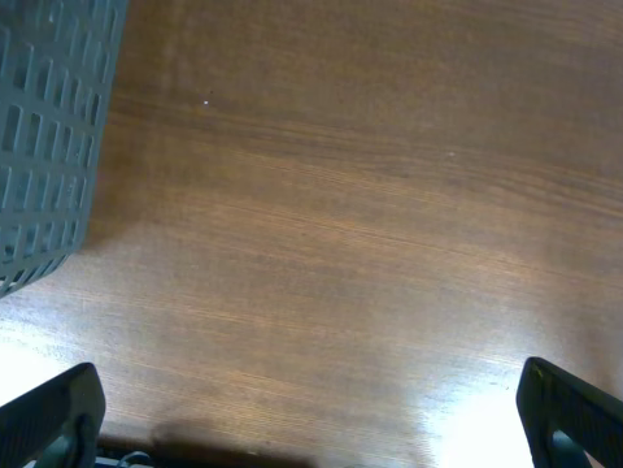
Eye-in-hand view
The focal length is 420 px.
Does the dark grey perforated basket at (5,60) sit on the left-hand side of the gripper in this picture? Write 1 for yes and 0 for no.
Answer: 1
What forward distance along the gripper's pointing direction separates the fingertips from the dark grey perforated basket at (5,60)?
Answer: Close to 6.8 inches.
